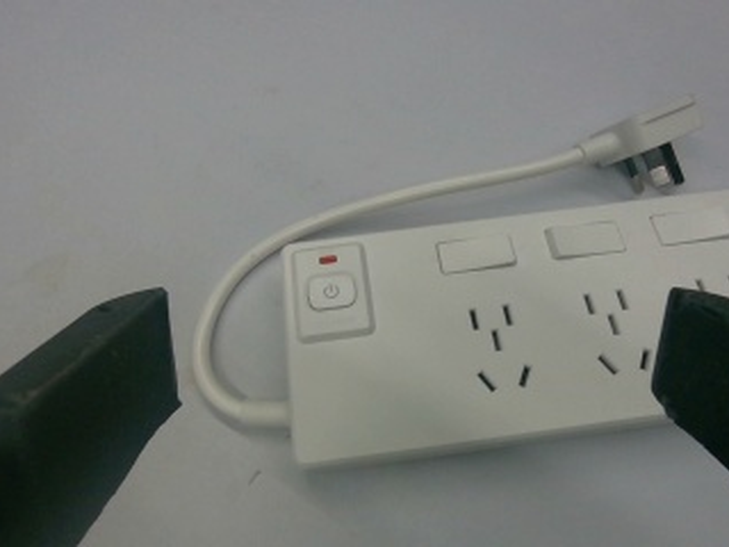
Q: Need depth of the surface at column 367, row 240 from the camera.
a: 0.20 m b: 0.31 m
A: a
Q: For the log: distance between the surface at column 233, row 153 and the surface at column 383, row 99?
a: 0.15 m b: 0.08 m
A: b
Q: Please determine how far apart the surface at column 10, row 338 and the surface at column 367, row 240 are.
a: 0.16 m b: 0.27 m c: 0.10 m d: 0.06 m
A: a
